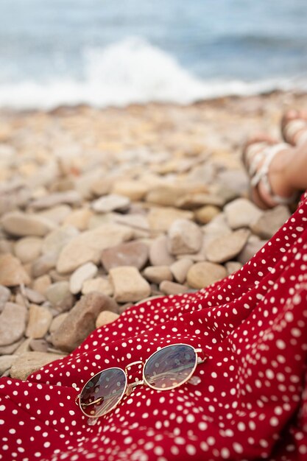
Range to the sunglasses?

It's 65.0 centimetres away.

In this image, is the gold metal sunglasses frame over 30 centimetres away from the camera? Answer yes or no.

yes

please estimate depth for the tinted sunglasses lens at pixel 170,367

I'd estimate 64.8 centimetres.

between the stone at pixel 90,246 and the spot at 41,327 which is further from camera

Looks like the stone at pixel 90,246.

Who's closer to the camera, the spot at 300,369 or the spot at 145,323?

The spot at 300,369.

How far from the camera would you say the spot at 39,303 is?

I'd say 89.3 centimetres.

